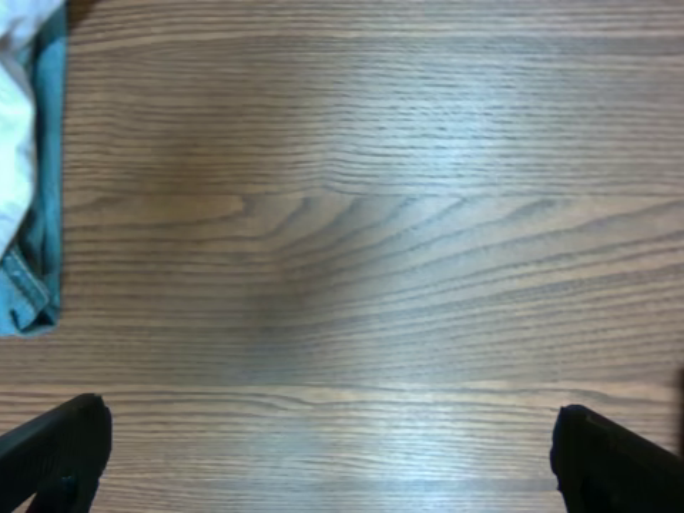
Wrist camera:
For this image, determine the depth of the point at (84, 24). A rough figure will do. 26 centimeters.
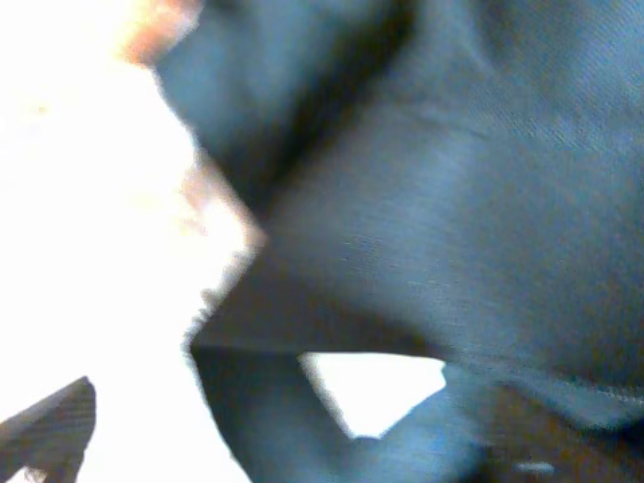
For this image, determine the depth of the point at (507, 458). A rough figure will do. 8 centimeters.
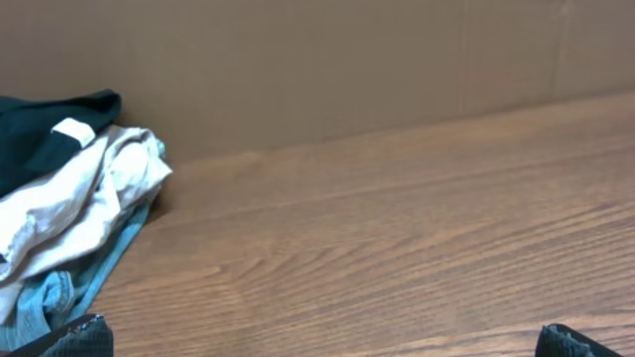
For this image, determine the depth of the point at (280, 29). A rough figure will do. 54 centimeters.
